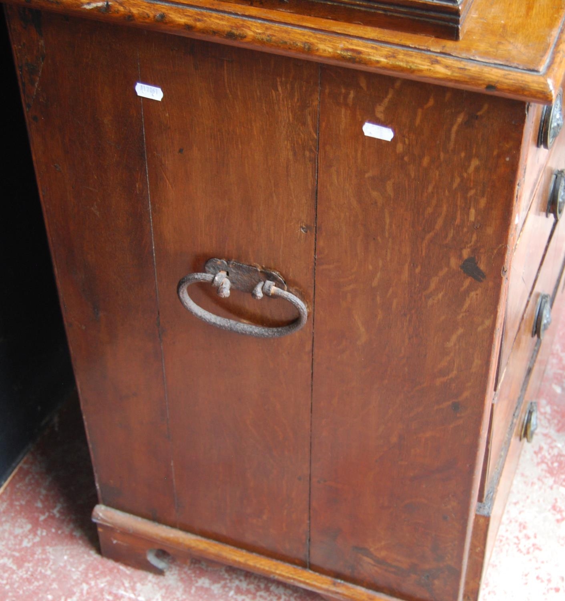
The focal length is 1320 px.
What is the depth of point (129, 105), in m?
1.27
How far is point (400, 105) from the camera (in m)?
1.18
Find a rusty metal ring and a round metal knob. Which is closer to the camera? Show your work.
Rusty metal ring: at (241, 325), depth ≈ 135.5 cm
Round metal knob: at (550, 123), depth ≈ 120.1 cm
Depths: 120.1 < 135.5
Closer to the camera: round metal knob
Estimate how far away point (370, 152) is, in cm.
121.3
